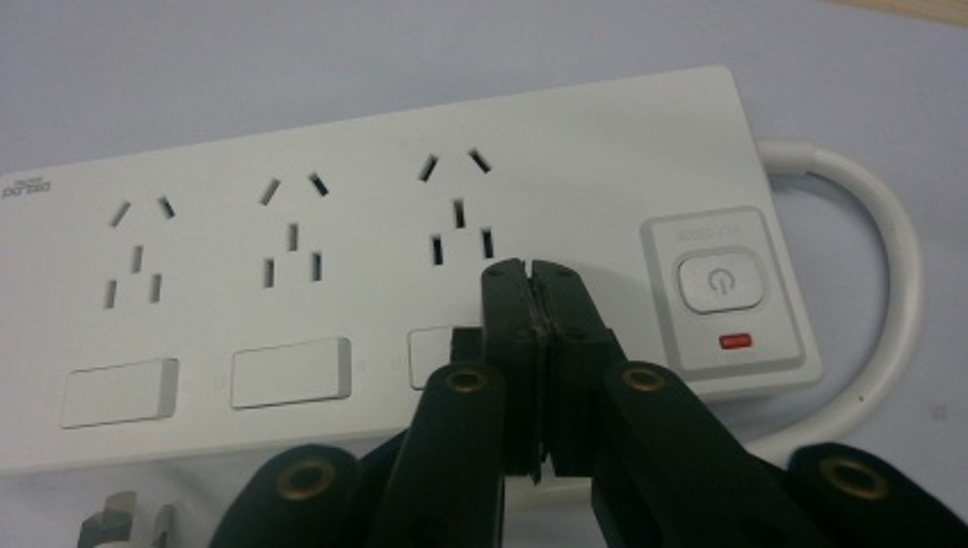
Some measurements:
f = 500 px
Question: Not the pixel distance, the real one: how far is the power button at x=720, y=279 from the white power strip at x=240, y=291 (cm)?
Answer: 11.6 centimeters

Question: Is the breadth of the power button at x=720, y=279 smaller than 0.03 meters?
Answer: yes

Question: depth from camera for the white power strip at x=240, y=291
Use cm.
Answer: 12.6 centimeters

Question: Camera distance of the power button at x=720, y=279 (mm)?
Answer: 111 millimeters

